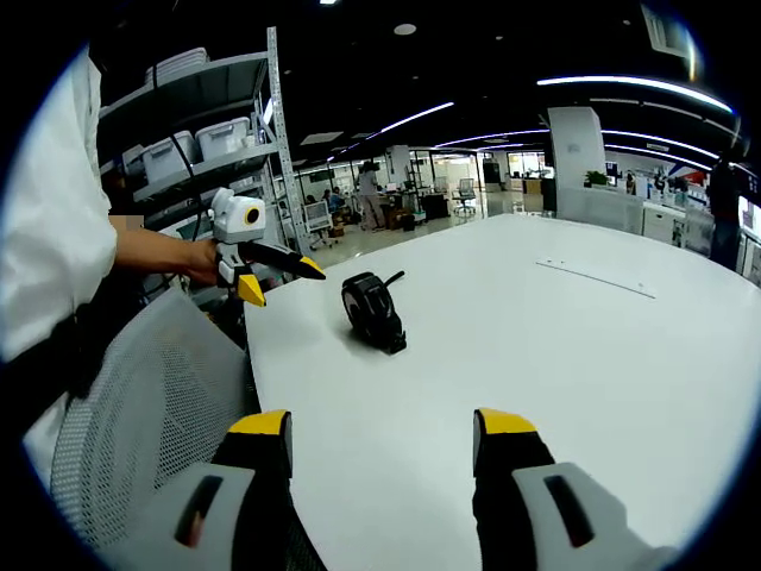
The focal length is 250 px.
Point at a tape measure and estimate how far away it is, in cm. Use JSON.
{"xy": [372, 312], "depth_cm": 30.6}
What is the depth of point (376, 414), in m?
0.223
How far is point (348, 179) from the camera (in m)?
5.391
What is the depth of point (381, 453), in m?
0.180
